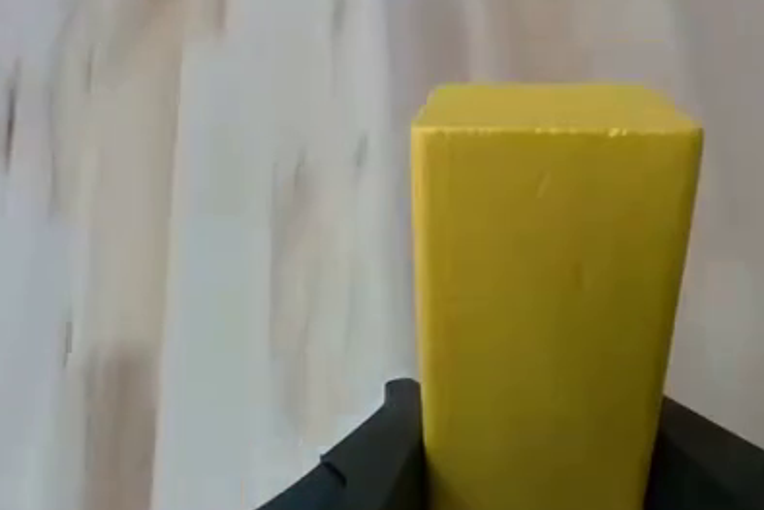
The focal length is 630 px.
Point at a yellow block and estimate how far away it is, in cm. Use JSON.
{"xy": [555, 163], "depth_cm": 6.0}
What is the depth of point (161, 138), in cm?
26.7
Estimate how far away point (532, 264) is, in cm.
6.5
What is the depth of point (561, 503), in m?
0.077
